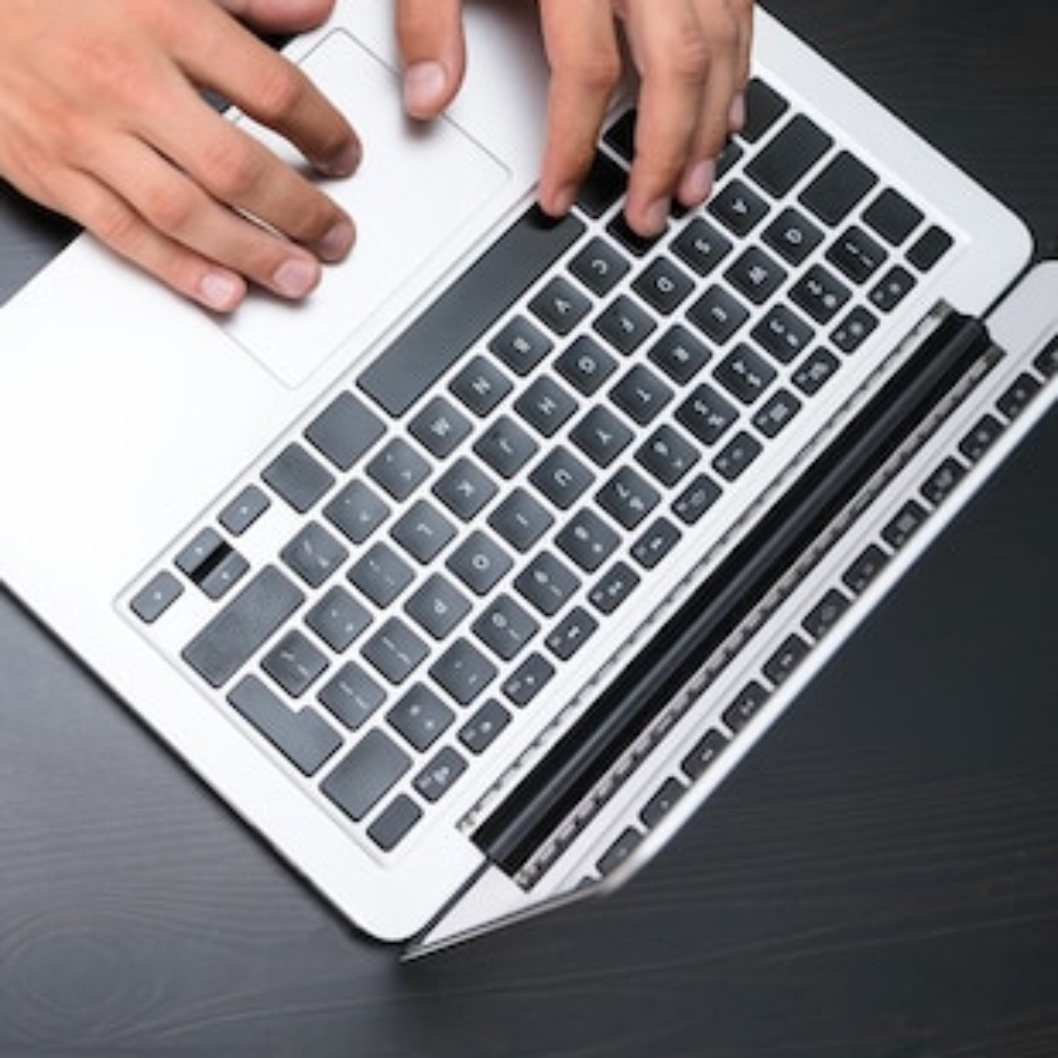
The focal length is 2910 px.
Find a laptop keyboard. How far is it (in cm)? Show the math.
Position in the image: (529, 460)
Opposite edges: (241, 720), (864, 166)
Apparent span = √((864 - 241)² + (720 - 166)²) = 834 px
Real span ≈ 27.3 cm
Depth = focal length × real span / apparent span = 2910 × 27.3 / 834 = 95.3 cm
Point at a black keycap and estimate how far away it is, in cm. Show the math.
Position in the image: (467, 309)
Opposite edges: (371, 398), (573, 217)
Apparent span = √((573 - 371)² + (398 - 217)²) = 271 px
Real span ≈ 9.0 cm
Depth = focal length × real span / apparent span = 2910 × 9.0 / 271 = 96.6 cm
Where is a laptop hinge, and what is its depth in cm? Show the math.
Position in the image: (734, 594)
Opposite edges: (494, 861), (980, 326)
Apparent span = √((980 - 494)² + (861 - 326)²) = 723 px
Real span ≈ 22.8 cm
Depth = focal length × real span / apparent span = 2910 × 22.8 / 723 = 91.8 cm
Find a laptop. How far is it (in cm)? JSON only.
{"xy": [515, 463], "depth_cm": 95.3}
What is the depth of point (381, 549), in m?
0.943
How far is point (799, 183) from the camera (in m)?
0.998
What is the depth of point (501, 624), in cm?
93.7
